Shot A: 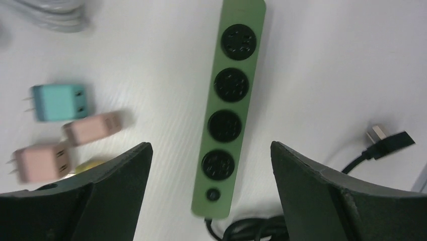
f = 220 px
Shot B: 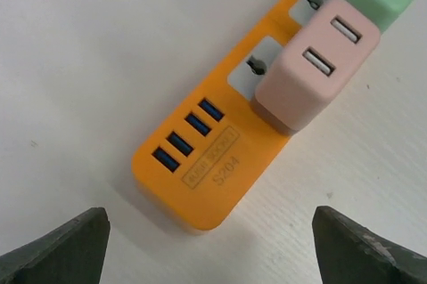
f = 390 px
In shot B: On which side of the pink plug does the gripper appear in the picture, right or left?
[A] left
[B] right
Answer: [A]
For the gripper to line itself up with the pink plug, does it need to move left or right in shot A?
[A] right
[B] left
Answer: [B]
